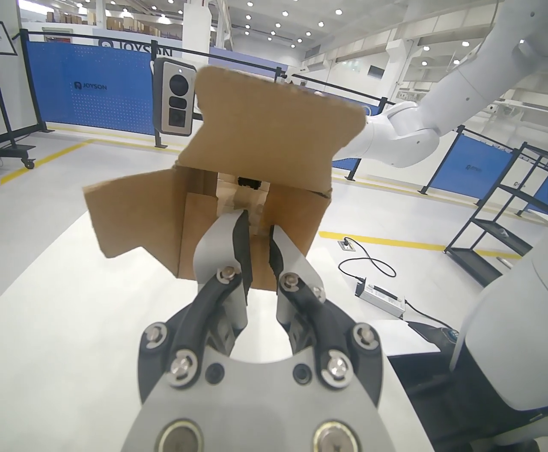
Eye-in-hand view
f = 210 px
So how far away from us is point (342, 219) in this picture? A rough figure will do. Reply in plain English. The camera's distance to point (342, 219) comes out to 213 centimeters.
which one closer to camera, point (102, 194) or point (328, 243)? Reply in plain English. Weighing point (102, 194) against point (328, 243) for camera distance, the nearer is point (102, 194).
What distance is point (191, 370) from the camera at? A rough figure will do. Reply in plain English. The distance from the camera to point (191, 370) is 6 centimeters.
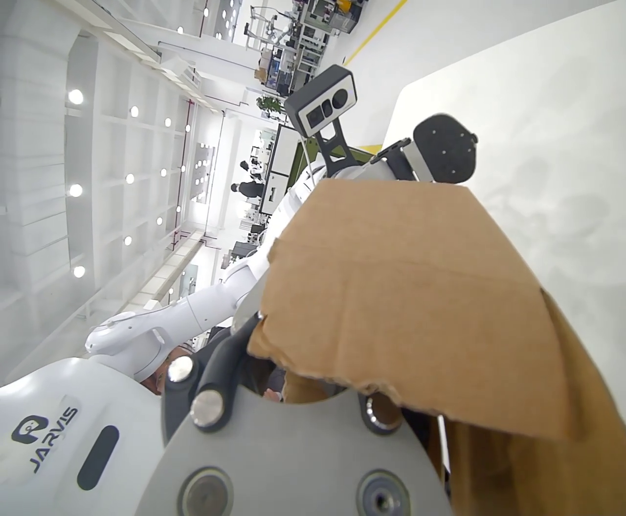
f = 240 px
So how far away from us is point (86, 290) in this picture? A rough figure will do. Reply in plain English. The camera's distance to point (86, 290) comes out to 442 centimeters.
which one closer to camera, point (124, 167) or the carton near (405, 292)? Reply in plain English. Weighing point (124, 167) against the carton near (405, 292) for camera distance, the nearer is the carton near (405, 292).
What distance is point (128, 20) from the camera at? A rough figure will do. Reply in plain English. The distance from the camera to point (128, 20) is 355 centimeters.
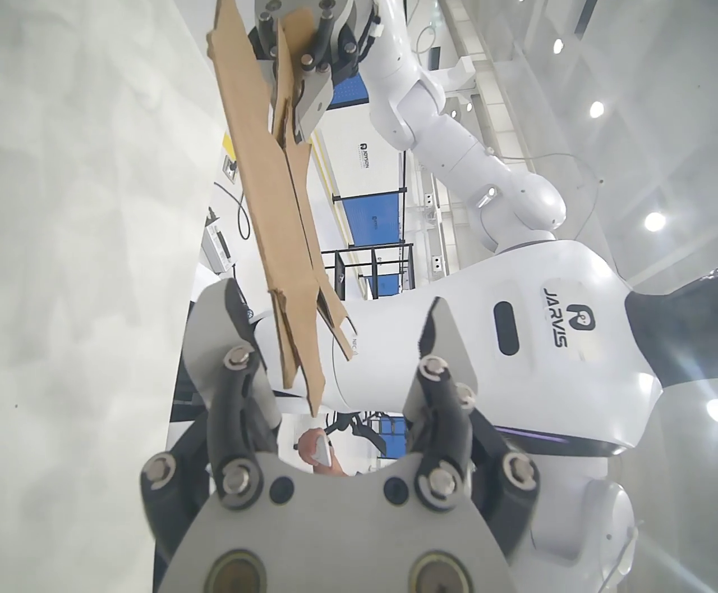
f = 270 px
So how far away from us is point (636, 240) in this picture? A rough figure will do. Reply in plain English. The camera's distance to point (636, 240) comes out to 307 centimeters.
which one closer to camera, point (264, 520) or the blue panels near (375, 216)? Reply in plain English. Weighing point (264, 520) against the blue panels near (375, 216) for camera distance, the nearer is point (264, 520).
What distance is point (395, 231) from the camera at? A rough figure will do. Reply in plain English. The distance from the camera to point (395, 231) is 442 centimeters.
